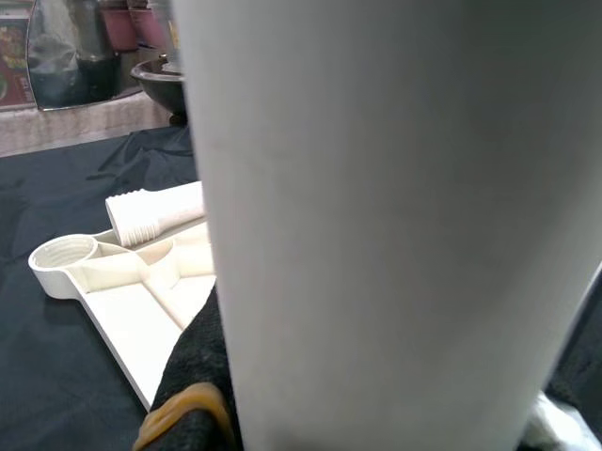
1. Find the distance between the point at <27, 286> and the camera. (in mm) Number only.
337
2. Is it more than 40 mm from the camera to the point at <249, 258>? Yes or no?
yes
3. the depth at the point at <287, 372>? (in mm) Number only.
55
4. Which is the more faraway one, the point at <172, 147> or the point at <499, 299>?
point at <172, 147>
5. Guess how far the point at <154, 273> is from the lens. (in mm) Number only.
327
